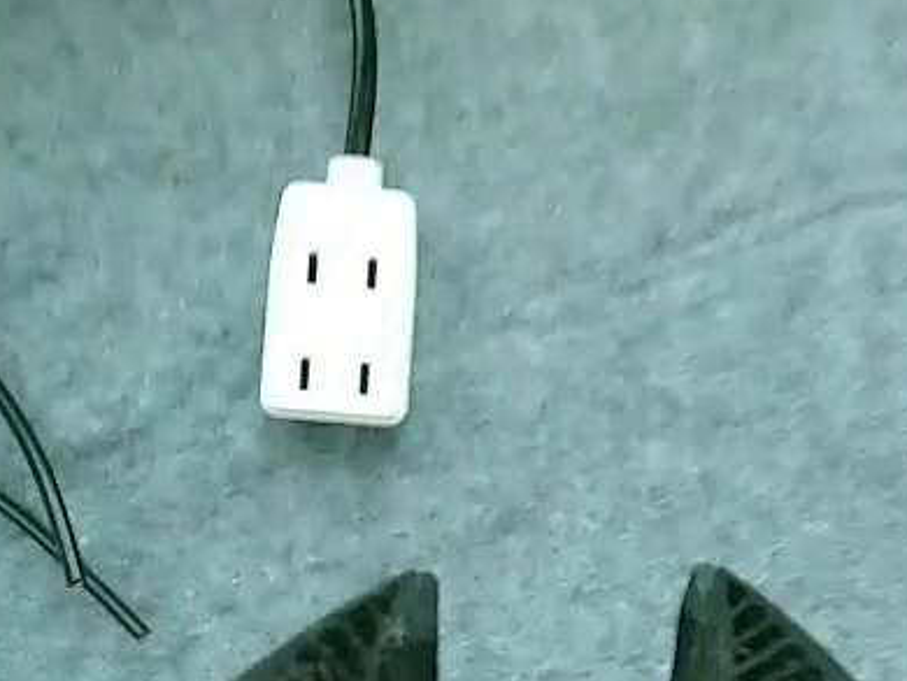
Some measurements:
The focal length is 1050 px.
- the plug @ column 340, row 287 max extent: 57 mm.
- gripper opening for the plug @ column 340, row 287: 30 mm.
